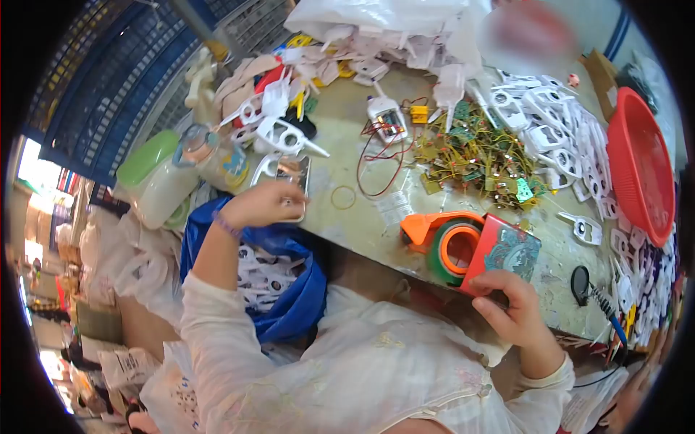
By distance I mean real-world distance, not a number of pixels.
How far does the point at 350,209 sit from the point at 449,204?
0.186 meters

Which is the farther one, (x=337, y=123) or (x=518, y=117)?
(x=337, y=123)

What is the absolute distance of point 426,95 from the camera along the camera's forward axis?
1.480 feet

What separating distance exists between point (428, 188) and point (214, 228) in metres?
0.360

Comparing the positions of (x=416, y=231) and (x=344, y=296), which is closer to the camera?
(x=416, y=231)

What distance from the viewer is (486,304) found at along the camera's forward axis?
20.2 cm

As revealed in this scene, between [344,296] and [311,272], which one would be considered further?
[344,296]

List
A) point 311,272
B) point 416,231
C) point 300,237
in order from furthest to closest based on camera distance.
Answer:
point 300,237 → point 311,272 → point 416,231

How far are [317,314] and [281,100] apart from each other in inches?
19.79

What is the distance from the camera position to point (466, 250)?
1.174ft

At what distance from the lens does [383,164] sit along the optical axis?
0.426 meters

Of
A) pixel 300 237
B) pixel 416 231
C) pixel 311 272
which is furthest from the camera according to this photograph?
pixel 300 237

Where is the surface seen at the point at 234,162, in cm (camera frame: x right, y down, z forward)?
(-25.7, -12.2, 42.3)

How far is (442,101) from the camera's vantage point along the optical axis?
0.383 m

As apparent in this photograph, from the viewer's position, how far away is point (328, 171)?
1.464 ft

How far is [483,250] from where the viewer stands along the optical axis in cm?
27.1

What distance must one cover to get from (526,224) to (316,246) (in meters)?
0.476

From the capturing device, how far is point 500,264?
0.258m

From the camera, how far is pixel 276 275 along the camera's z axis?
1.659 feet

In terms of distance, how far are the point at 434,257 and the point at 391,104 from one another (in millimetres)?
308

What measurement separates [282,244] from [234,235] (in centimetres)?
17.7

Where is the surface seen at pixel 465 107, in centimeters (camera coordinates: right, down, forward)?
(24.5, -24.4, 39.7)

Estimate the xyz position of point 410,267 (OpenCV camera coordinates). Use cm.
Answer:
(9.8, 8.3, 37.0)
